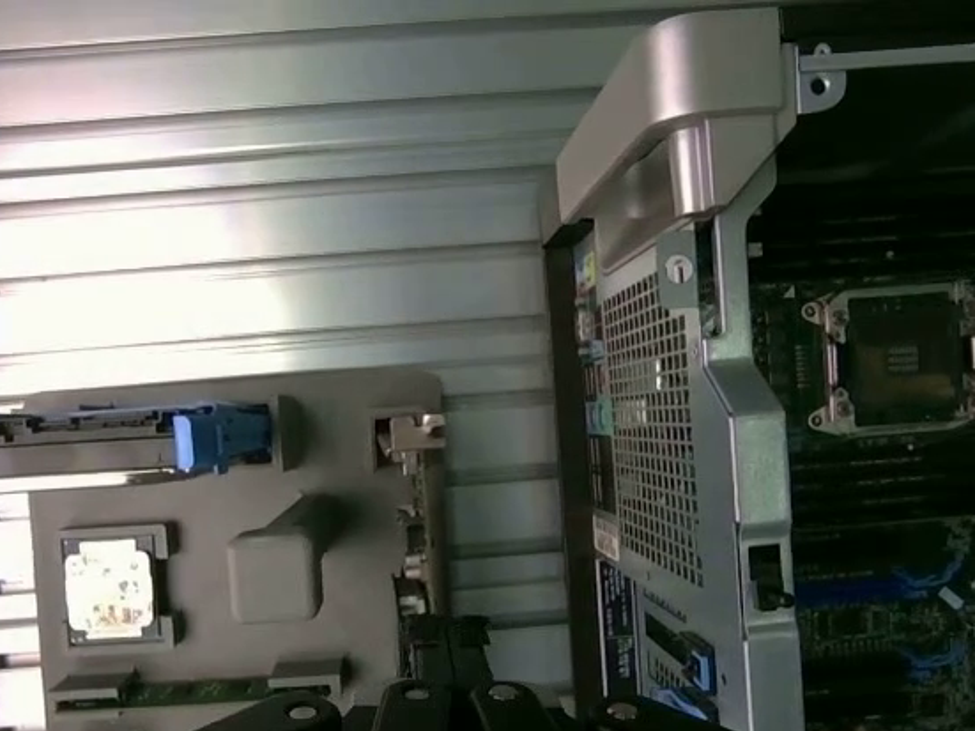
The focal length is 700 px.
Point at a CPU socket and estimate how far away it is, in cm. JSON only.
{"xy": [898, 340], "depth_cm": 35.3}
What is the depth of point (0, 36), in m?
0.366
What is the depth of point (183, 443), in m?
0.206
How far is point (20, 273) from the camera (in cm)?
36.8
